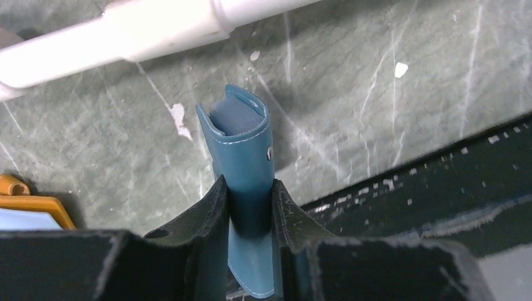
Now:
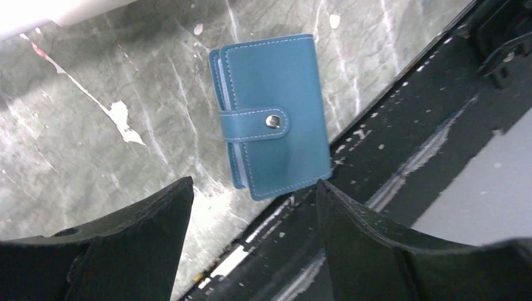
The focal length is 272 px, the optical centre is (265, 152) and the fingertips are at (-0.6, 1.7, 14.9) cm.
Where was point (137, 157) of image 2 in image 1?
[185, 148]
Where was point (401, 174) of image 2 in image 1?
[422, 232]
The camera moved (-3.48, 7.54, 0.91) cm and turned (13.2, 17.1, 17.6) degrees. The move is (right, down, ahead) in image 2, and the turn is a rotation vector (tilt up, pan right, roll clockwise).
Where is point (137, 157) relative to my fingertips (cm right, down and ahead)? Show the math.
Match in image 1: (185, 148)
Lens distortion: small
Corrected for the turn = (185, 148) rotated by (-13.2, -17.1, -17.6) degrees = (95, 259)
Disparity in y = 259 - 157 = 102 px
Pixels from centre = 259 - 152 = 107 px
Depth = (focal length * move down - pixels from centre * move ahead) / disparity = (272 * 7.54 - 107 * 0.91) / 102 = (2050.88 - 97.37) / 102 = 1953.51 / 102 = 19.2 cm
Right of the camera = (x - centre x) * depth / focal length = (137 - 265) * 19.2 / 272 = -9.0 cm
Down from the camera = (y - centre y) * depth / focal length = (157 - 152) * 19.2 / 272 = 0.4 cm
From the fingertips = (right, down, depth) - fingertips = (-9.0, 0.4, 19.2) - (-0.6, 1.7, 14.9) = (-8.4, -1.3, 4.3) cm
If I closed now, would that point be between the fingertips? no
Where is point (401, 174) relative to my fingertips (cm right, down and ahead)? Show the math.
Match in image 1: (422, 232)
Lens distortion: small
Corrected for the turn = (422, 232) rotated by (-13.2, -17.1, -17.6) degrees = (360, 251)
Disparity in y = 251 - 174 = 77 px
Pixels from centre = 251 - 152 = 99 px
Depth = (focal length * move down - pixels from centre * move ahead) / disparity = (272 * 7.54 - 99 * 0.91) / 77 = (2050.88 - 90.09) / 77 = 1960.79 / 77 = 25.5 cm
Right of the camera: about 12.9 cm
Down from the camera: about 2.1 cm
From the fingertips = (right, down, depth) - fingertips = (12.9, 2.1, 25.5) - (-0.6, 1.7, 14.9) = (13.5, 0.4, 10.6) cm
If I closed now, would that point be between the fingertips? no
